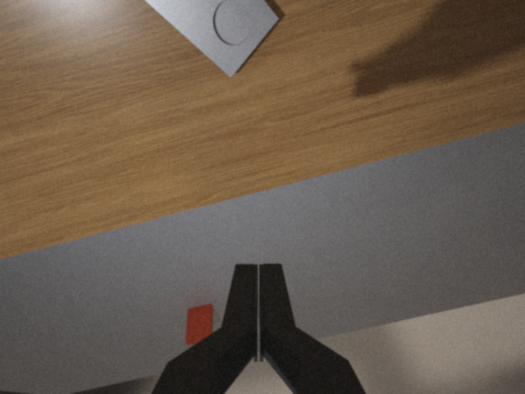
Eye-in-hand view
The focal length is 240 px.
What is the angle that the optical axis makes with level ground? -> 44 degrees
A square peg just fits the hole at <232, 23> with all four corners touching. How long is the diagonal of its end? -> 1.3 inches
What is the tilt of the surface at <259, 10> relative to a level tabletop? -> 0 degrees
